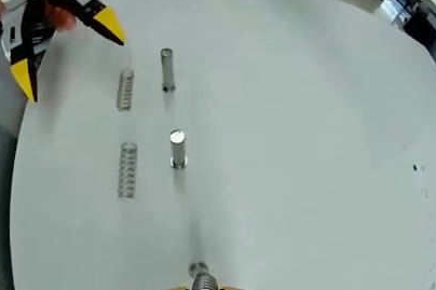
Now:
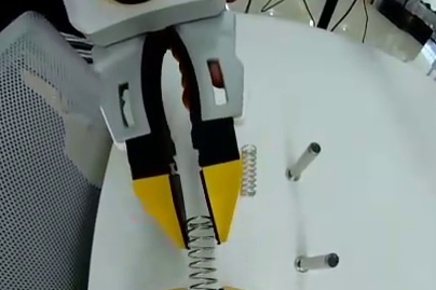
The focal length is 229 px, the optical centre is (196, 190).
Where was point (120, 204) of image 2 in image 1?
[31, 140]
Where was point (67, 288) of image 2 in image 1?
[0, 221]
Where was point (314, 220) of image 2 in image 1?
[192, 121]
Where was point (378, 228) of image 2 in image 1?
[275, 125]
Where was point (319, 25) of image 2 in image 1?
out of view
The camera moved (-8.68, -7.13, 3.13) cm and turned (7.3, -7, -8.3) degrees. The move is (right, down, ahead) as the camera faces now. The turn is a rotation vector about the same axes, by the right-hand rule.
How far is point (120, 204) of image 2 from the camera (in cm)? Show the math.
Match in image 1: (31, 140)
Lens distortion: too large to triangulate
Depth by eye ≈ 22.0 cm
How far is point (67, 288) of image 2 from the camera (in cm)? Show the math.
Match in image 1: (0, 221)
Lens distortion: too large to triangulate
Depth by eye ≈ 20.0 cm
